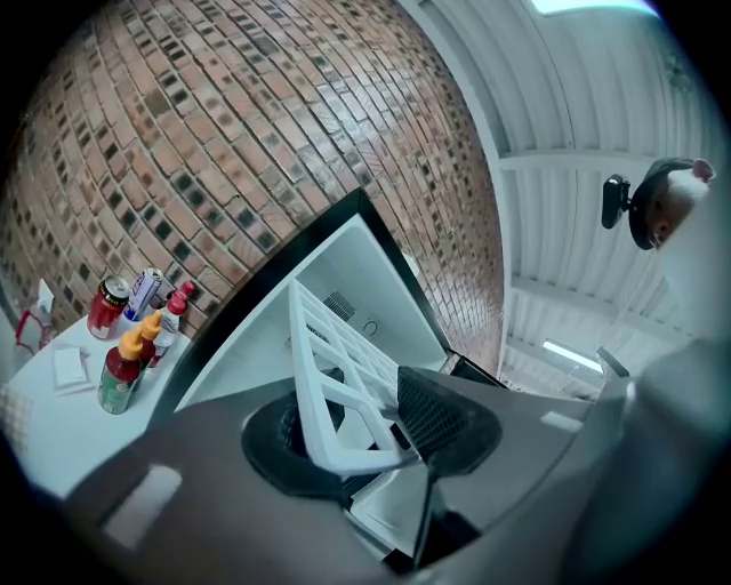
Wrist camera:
Which of the two, the point at (457, 294) or the point at (276, 238), is further from the camera? point at (457, 294)
What's the distance from my viewpoint to the point at (483, 320), in mm? 1472
How much distance separates the camera from the point at (501, 205), in mm? 1115
Which is farther out, the point at (354, 249) or the point at (448, 304)? point at (448, 304)
What depth would a depth sensor at the camera report for the point at (368, 331), in mm? 495
Can you measure the point at (368, 331) to the point at (448, 304), in mm? 700
